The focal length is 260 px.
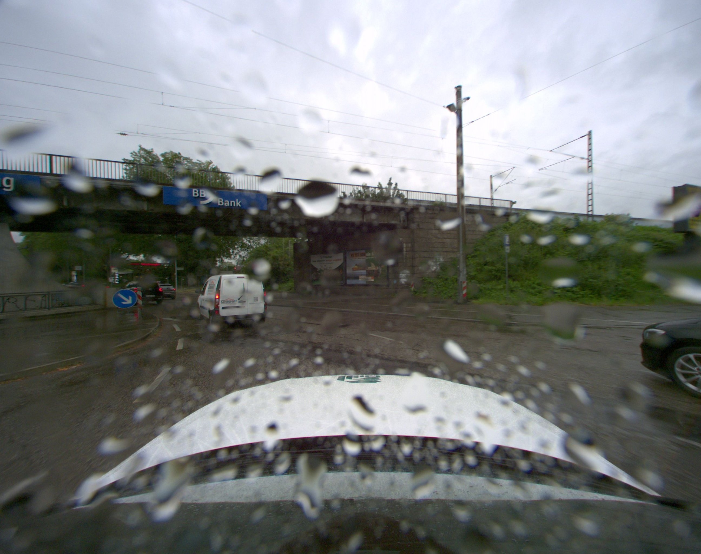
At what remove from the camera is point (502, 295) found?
14029 millimetres

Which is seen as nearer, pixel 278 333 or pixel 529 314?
pixel 278 333

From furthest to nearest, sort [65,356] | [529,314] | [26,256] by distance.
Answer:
[26,256] > [529,314] > [65,356]

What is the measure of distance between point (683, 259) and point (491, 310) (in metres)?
13.3

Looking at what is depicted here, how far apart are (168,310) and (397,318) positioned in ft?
26.4

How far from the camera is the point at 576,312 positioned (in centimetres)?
1030

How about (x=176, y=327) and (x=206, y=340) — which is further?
(x=176, y=327)

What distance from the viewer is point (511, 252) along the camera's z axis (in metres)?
16.0

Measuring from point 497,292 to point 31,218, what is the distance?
26874 millimetres

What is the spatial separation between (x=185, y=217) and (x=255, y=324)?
13.6 meters

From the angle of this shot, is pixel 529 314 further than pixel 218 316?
Yes

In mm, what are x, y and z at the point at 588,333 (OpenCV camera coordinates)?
(6283, 1549, 7056)

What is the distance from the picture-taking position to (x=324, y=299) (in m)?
17.8

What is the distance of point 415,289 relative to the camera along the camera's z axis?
58.7 ft

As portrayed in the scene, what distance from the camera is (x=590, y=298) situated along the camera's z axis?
12.5m

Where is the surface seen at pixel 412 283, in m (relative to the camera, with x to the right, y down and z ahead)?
(3.85, 0.57, 17.85)

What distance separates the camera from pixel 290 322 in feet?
31.1

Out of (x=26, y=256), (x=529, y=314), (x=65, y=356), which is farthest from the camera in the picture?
(x=26, y=256)

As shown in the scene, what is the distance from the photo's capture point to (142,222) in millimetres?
16954

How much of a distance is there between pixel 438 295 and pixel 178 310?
44.7 feet

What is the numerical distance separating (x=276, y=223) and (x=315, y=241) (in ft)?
17.4

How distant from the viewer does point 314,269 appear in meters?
22.8

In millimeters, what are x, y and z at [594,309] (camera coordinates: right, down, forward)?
(9903, 1389, 10860)
